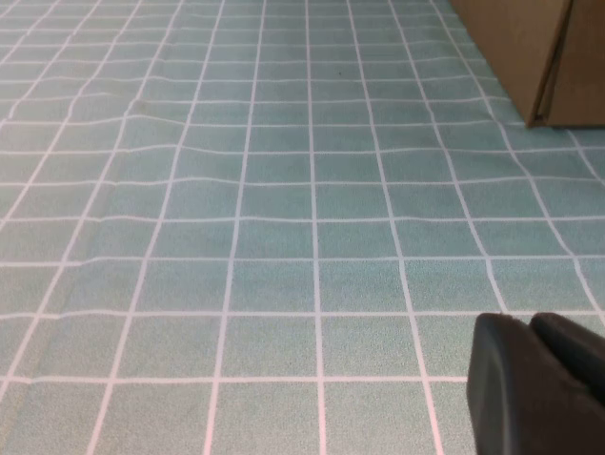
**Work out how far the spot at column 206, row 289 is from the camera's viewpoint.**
Maybe 29 cm.

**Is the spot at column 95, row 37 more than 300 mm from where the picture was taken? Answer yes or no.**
yes

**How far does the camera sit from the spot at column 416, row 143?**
Roughly 40 cm from the viewpoint.

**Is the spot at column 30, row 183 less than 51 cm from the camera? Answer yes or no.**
yes

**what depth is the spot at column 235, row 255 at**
It's 31 cm away.

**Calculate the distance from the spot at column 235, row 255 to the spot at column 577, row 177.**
Roughly 22 cm.

